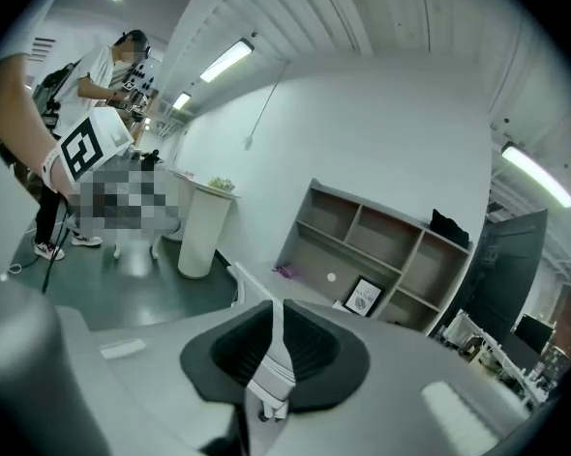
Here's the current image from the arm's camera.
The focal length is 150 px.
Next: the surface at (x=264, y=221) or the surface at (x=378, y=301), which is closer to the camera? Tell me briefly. The surface at (x=378, y=301), by the look of it.
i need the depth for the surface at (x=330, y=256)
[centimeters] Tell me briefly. Estimated at 85.4 centimeters.
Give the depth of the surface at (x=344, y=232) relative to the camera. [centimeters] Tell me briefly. 82.0 centimeters or so.
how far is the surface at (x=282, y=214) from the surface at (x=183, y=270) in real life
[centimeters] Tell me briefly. Looks like 92.7 centimeters.
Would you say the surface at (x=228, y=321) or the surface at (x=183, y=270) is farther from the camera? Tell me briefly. The surface at (x=183, y=270) is the farther one.
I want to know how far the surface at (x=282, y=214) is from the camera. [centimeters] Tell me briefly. Approximately 108.6 centimeters.
